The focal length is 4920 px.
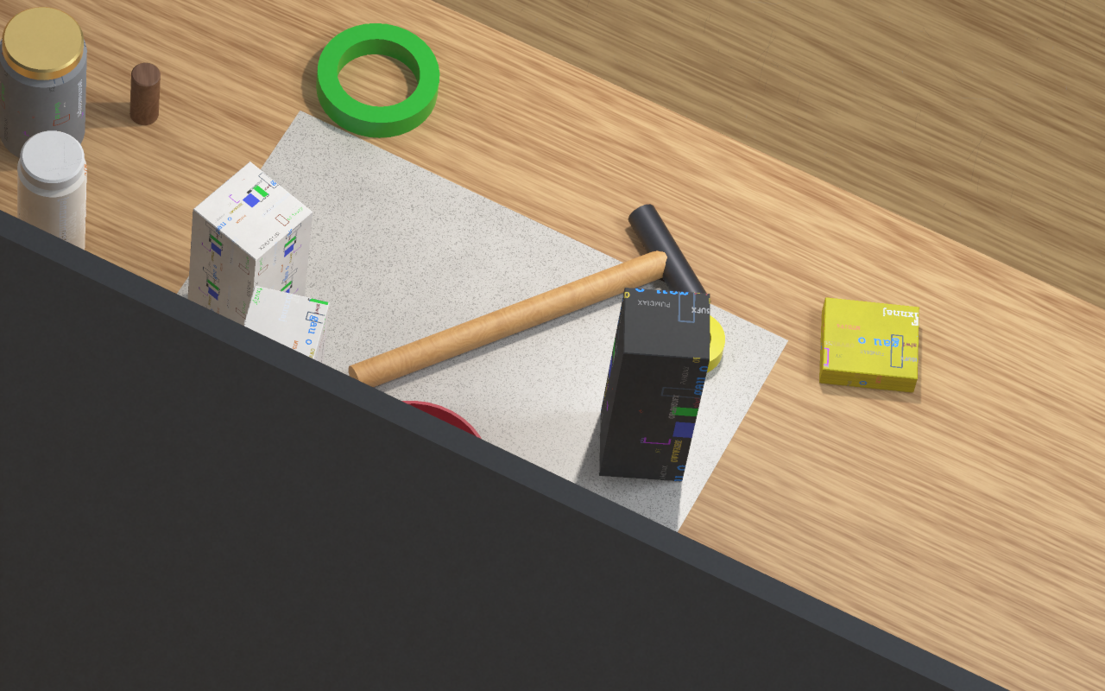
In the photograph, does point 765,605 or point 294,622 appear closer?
point 765,605

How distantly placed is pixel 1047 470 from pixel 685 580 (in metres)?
0.834

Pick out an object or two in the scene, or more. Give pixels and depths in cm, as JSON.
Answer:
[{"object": "jar", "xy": [53, 186], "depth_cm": 425.2}]

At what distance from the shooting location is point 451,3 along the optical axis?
5.361 m

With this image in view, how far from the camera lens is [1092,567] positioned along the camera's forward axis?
430.7 centimetres

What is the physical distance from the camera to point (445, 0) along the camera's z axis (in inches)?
211.13

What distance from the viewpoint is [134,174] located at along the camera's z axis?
4.435 meters

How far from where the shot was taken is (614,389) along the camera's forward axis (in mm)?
4212

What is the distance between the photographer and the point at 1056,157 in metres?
5.326

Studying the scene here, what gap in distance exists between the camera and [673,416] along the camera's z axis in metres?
4.224

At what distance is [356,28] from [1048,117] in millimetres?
1105

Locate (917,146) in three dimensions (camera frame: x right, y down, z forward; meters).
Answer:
(0.394, -0.215, 5.317)

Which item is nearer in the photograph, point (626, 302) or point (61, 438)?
point (61, 438)

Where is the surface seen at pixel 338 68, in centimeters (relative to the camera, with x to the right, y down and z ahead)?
(-19.6, -25.4, 450.8)

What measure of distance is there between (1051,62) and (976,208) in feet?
0.722

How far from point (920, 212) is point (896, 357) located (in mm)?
909

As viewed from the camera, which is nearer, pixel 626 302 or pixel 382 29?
pixel 626 302

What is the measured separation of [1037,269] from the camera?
5245 millimetres
